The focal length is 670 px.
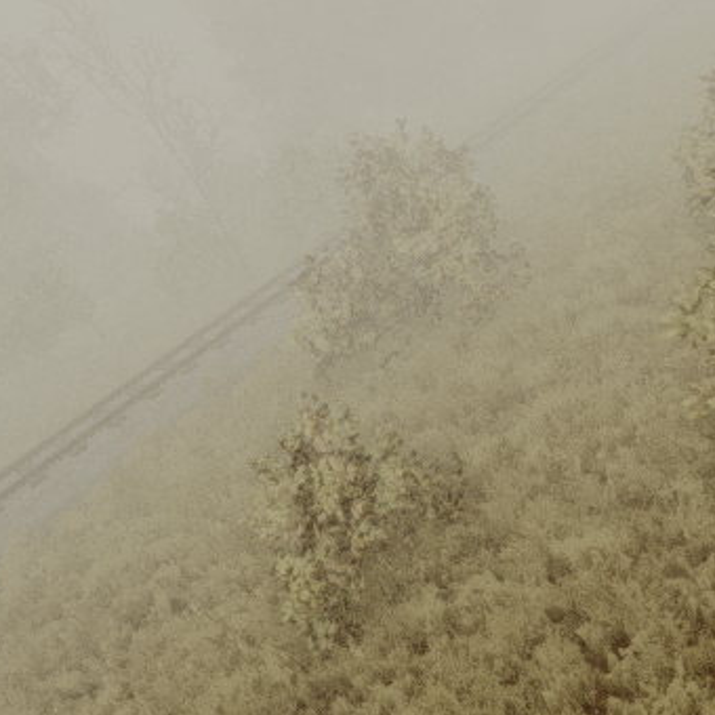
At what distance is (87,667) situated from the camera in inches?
362

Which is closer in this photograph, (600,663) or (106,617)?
(600,663)

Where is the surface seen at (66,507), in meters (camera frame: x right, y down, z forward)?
(-5.74, 2.98, 13.47)

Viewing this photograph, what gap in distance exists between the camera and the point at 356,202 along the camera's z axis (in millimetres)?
14587

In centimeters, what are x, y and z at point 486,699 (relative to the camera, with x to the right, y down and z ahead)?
(110, 290, 562)

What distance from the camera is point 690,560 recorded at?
19.4 feet

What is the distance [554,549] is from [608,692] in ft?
4.13

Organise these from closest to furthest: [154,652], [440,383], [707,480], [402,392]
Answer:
1. [707,480]
2. [154,652]
3. [440,383]
4. [402,392]

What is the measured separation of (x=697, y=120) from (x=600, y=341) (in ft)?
30.4

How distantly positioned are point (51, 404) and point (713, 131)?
19.4m

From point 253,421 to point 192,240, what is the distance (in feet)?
46.5

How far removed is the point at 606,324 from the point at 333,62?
25.1 m

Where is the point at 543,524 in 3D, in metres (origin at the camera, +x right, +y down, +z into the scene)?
(1.89, 1.69, 6.71)

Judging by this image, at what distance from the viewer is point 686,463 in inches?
258

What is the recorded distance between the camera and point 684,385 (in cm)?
784

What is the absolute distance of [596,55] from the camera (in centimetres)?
2791

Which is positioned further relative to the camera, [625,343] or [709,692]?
[625,343]

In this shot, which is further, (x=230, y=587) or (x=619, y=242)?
(x=619, y=242)

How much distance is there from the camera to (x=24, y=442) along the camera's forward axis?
1912cm

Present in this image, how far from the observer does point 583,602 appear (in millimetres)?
5860

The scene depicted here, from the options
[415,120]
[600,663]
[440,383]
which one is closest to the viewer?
[600,663]

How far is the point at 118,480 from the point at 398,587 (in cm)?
767
